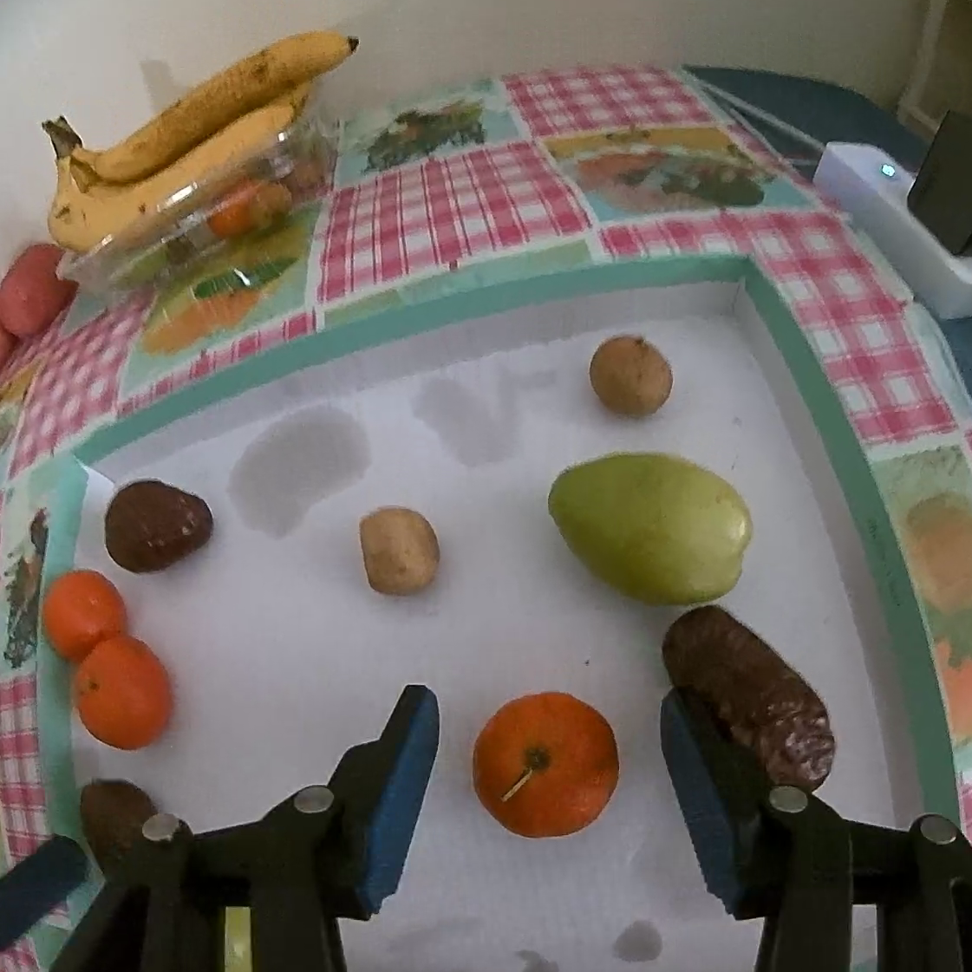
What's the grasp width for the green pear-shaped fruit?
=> 0.036m
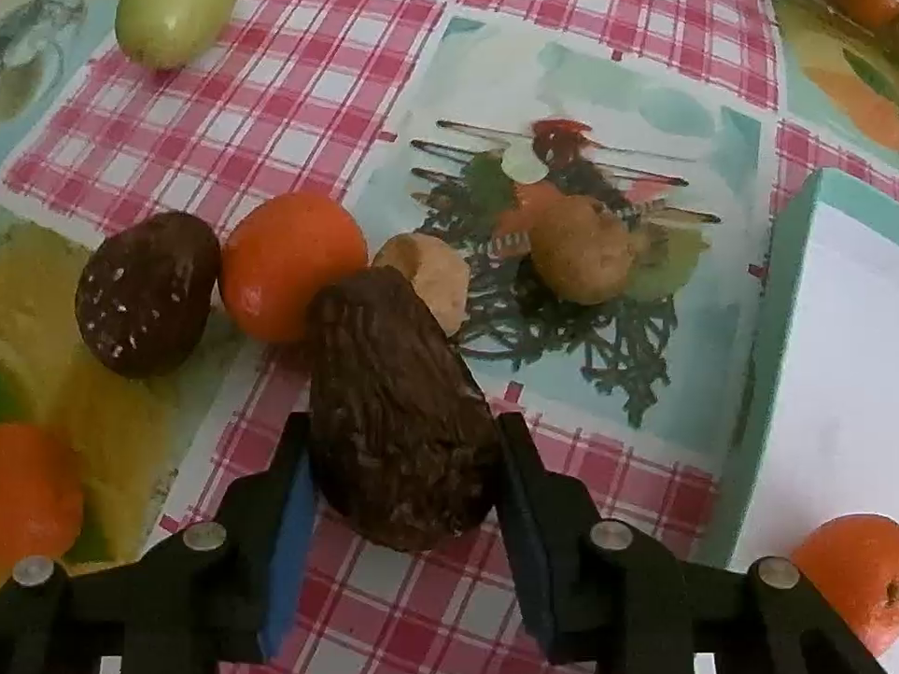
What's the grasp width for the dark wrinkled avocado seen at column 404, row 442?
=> 0.033m
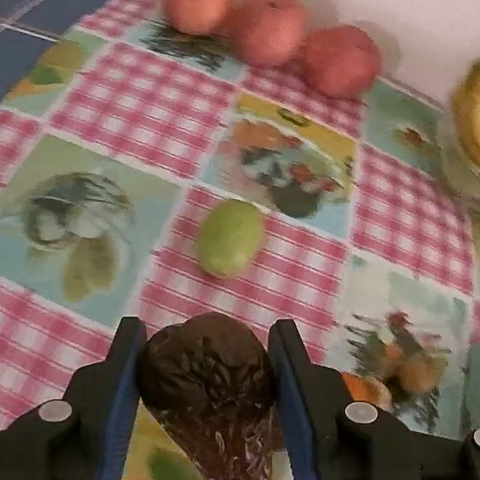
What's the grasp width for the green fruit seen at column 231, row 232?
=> 0.038m
